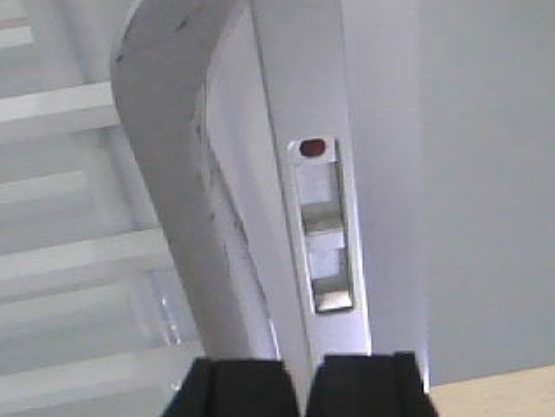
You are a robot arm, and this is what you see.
> Which has more distance from the camera: the surface at (370, 265) or the surface at (191, 4)? Answer in a sentence.
The surface at (370, 265) is farther.
> If you measured from the camera, would the surface at (545, 125) or the surface at (496, 305) be closer? Tell me briefly.
The surface at (496, 305), by the look of it.
> Tell me if the surface at (237, 205) is nearer to the camera than 0.5 feet. Reply YES or NO.
NO.
> Find which of the surface at (508, 156) and the surface at (536, 407) lies farther from the camera. Answer in a sentence.
The surface at (508, 156) is more distant.
> Length of the straight line joining the surface at (508, 156) and the surface at (191, 4), in feet? Answer in a sentence.
I'd say 5.3 feet.
